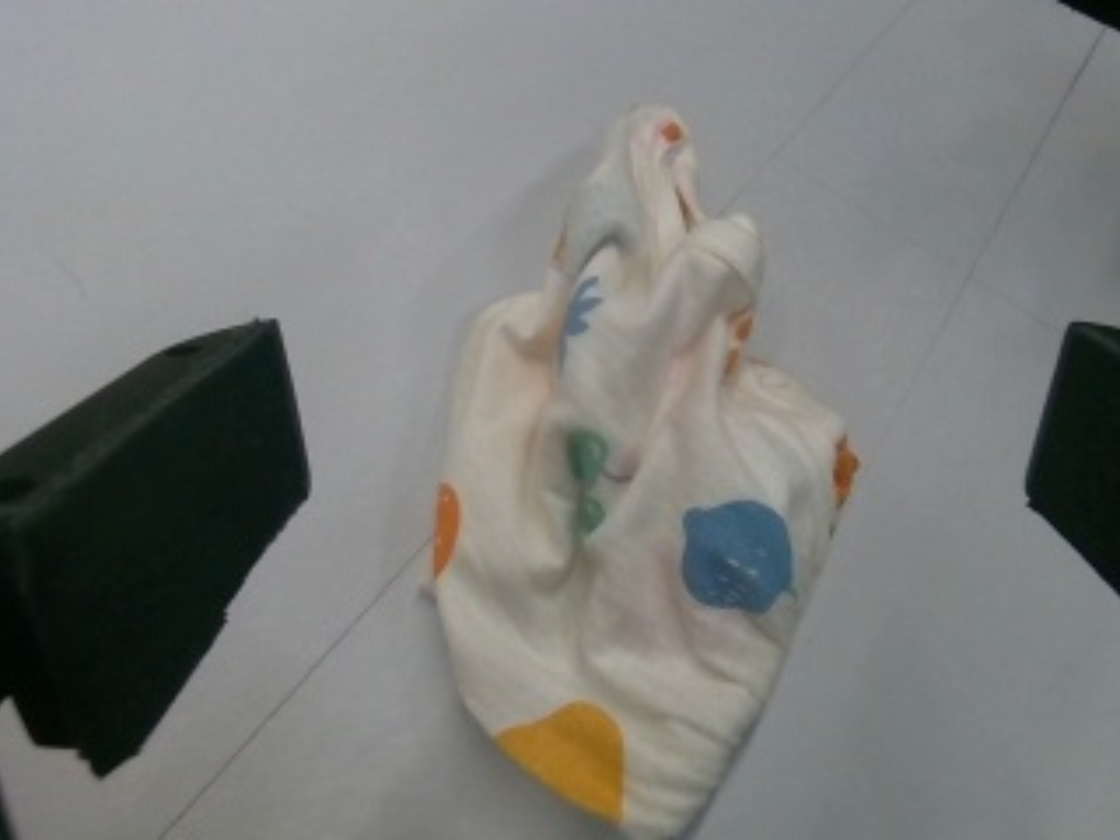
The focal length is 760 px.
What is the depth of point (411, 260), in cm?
24.8
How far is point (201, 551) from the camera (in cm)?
7.2
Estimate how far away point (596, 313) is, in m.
0.18
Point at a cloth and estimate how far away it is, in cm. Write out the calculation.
Location: (652, 470)
Endpoints: (516, 759), (743, 217)
Apparent size = √((743 - 516)² + (759 - 217)²) = 588 px
Physical size ≈ 13.9 cm
Distance from the camera = focal length · physical size / apparent size = 760 · 13.9 / 588 = 18.0 cm
